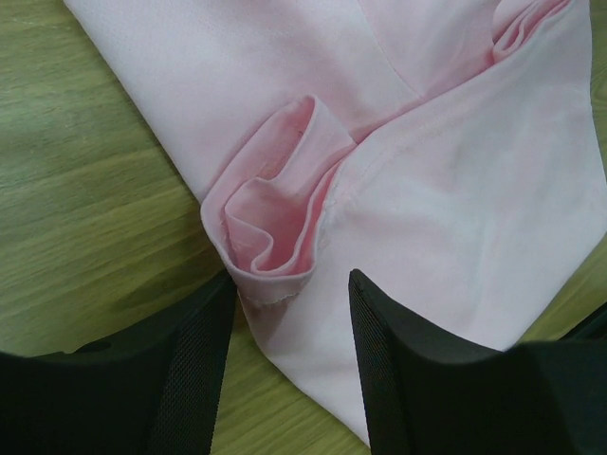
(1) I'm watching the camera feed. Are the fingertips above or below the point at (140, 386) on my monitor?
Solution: The fingertips appear above the point at (140, 386) in the picture.
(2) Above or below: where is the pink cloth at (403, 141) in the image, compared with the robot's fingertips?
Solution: In the image, the pink cloth at (403, 141) is above the robot's fingertips.
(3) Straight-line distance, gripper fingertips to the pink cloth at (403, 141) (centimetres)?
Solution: My estimate: 8.7 cm.
